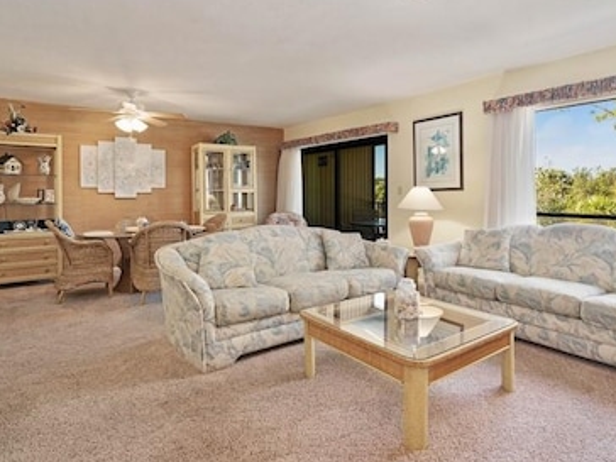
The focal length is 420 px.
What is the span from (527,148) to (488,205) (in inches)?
26.7

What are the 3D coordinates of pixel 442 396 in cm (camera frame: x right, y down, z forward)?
(75, 90, 241)

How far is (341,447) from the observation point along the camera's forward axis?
6.45ft

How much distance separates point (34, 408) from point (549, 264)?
3661mm

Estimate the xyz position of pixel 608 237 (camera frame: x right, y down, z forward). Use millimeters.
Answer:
(2331, 35, 3220)

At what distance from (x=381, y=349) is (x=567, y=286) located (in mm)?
1800

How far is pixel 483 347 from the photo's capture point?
2.30 m

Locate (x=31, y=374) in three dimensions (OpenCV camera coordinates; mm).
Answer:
(-1732, 883, 2738)

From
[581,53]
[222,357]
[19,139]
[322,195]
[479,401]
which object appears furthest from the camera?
[322,195]

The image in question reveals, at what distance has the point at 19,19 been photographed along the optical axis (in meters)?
2.74

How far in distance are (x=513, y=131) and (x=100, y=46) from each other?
3.83 metres

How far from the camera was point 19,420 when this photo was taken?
222 centimetres

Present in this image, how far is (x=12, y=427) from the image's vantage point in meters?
2.16

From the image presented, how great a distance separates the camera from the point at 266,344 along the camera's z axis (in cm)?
300

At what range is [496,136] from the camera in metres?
4.16

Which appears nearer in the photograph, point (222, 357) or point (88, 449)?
point (88, 449)

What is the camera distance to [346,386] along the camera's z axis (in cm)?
252

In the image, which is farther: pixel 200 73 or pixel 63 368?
pixel 200 73

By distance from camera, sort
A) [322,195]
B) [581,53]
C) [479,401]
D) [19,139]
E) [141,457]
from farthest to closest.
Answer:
[322,195], [19,139], [581,53], [479,401], [141,457]

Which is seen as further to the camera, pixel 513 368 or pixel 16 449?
pixel 513 368

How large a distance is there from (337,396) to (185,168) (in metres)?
5.06

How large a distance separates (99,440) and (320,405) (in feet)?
3.52

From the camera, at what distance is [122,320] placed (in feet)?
12.5
